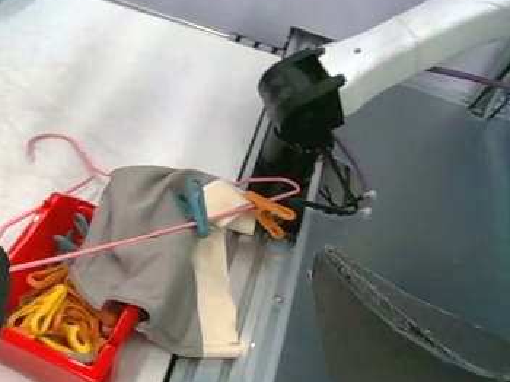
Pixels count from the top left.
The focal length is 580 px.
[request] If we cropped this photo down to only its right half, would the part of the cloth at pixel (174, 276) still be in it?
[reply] no
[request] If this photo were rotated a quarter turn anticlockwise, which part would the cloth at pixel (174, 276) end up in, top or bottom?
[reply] bottom
